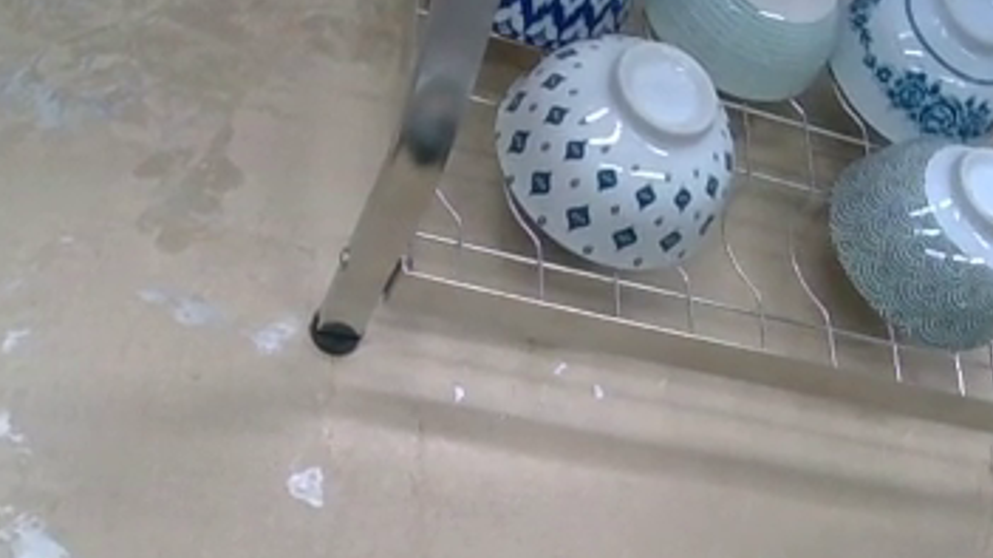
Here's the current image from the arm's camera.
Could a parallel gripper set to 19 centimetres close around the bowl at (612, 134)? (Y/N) Y
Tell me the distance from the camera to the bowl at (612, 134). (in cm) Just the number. 47.3
